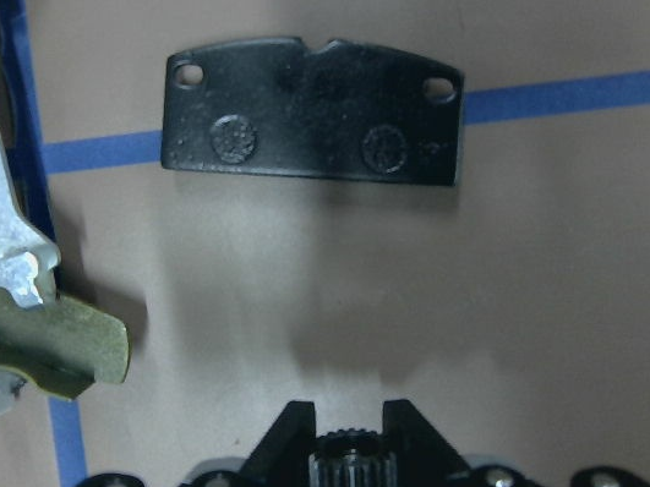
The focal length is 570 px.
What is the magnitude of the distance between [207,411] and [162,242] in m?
0.056

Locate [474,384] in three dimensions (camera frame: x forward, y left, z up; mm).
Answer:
(177, -46, -43)

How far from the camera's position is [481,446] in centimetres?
17.8

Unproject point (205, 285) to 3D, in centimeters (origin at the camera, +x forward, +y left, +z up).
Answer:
(17.7, 3.8, -1.3)

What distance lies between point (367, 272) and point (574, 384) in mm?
72

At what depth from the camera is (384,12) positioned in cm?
16.6

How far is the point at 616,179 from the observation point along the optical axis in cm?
17.1

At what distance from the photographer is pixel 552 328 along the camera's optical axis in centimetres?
17.5

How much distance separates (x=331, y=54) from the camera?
0.532 feet

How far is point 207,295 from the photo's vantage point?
177mm

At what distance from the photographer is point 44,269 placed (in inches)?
6.49

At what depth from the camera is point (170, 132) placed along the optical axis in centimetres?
16.5

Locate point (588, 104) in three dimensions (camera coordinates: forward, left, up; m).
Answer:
(0.169, -0.078, 0.041)

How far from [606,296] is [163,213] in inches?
5.42

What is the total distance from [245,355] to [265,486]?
70 millimetres

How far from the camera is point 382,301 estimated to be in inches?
6.85

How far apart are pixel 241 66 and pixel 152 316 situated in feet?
0.269

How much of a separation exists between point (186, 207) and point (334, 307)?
0.182 feet
